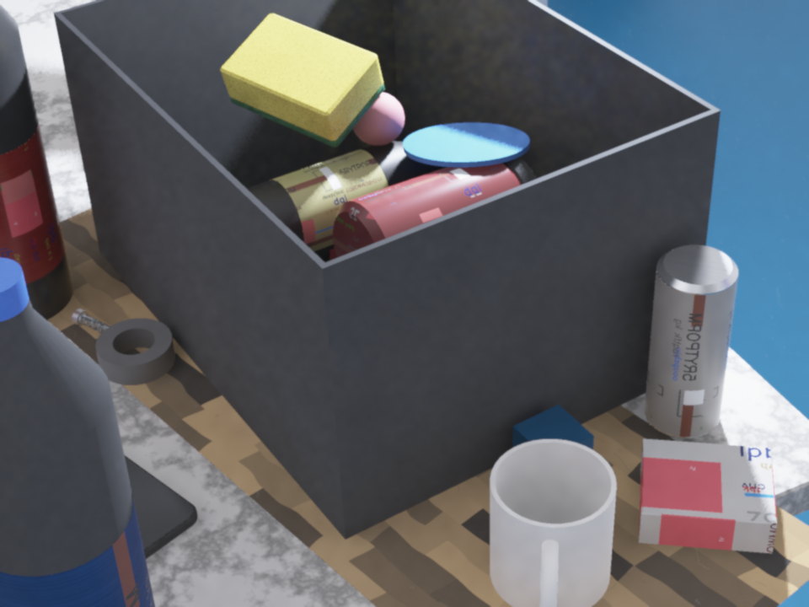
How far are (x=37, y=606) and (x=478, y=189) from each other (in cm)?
43.1

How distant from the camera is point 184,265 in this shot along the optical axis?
1.061 metres

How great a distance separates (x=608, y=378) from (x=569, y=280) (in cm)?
11.0

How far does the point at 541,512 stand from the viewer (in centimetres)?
96.5

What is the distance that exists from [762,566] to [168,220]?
46.7cm

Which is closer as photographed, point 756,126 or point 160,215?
point 160,215

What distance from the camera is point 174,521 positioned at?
3.229 ft

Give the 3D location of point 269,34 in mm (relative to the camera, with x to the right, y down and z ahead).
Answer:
(-100, -199, 1100)

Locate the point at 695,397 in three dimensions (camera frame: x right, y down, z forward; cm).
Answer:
(19.8, 6.4, 101.3)

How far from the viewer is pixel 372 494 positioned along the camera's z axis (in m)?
0.968

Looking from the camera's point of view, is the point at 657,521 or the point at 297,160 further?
the point at 297,160

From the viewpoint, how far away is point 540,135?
115.5 centimetres

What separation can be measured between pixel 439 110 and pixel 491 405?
0.372m

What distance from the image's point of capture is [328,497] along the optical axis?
97.5 cm

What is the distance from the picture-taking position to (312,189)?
1.077 m

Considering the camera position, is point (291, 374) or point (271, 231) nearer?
point (271, 231)

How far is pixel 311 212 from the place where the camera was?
3.517 ft
